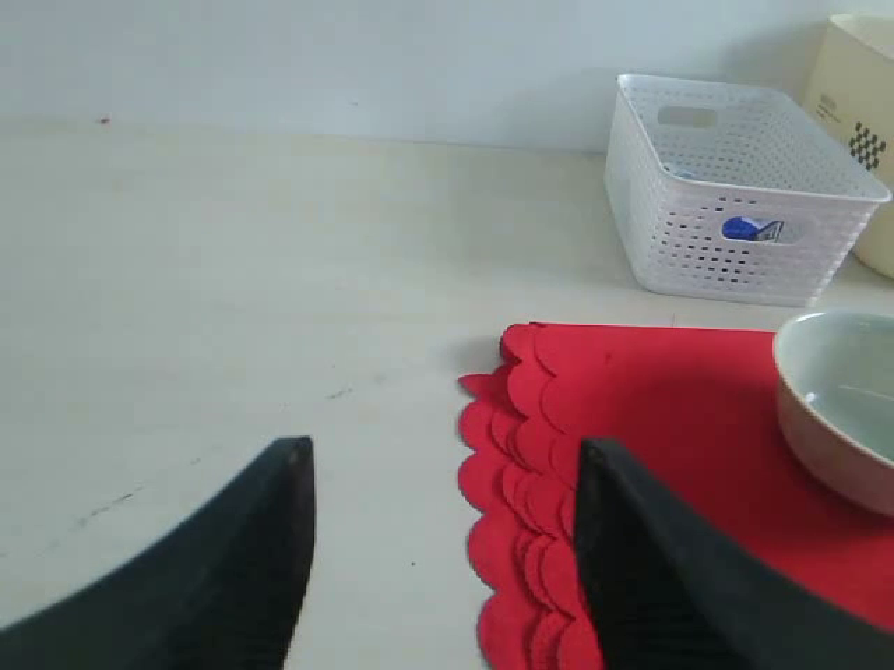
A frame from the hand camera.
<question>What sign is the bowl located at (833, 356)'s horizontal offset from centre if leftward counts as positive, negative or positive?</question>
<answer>Negative</answer>
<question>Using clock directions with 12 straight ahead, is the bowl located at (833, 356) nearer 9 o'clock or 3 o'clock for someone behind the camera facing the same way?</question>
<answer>3 o'clock</answer>
